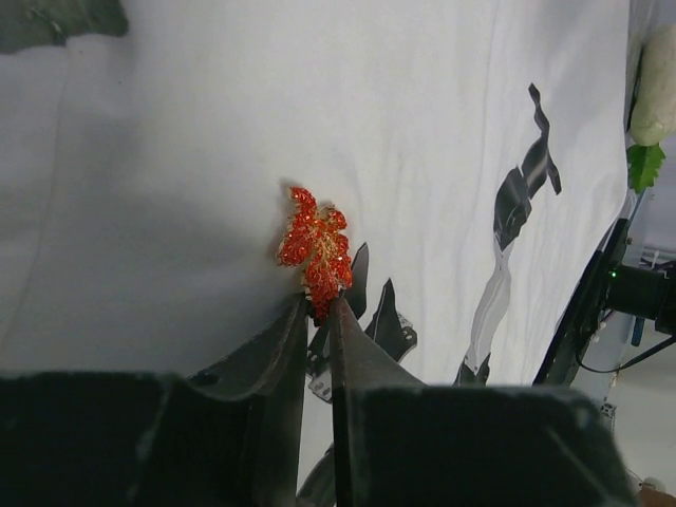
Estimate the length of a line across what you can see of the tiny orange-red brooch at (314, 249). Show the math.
Physical span ≈ 4.3 cm
Endpoints: (314, 200), (314, 319)
Span in pixels = 319 − 200 = 119 px
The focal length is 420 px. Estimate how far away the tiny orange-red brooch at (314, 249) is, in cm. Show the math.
Distance = focal length × physical span / span in pixels = 420 × 4.3 / 119 = 15.2 cm
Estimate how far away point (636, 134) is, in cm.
50.0
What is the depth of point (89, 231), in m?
0.103
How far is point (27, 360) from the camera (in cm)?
10.0
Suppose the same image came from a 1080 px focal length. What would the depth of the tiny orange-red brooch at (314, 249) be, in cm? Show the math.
Distance = focal length × physical span / span in pixels = 1080 × 4.3 / 119 = 39.0 cm
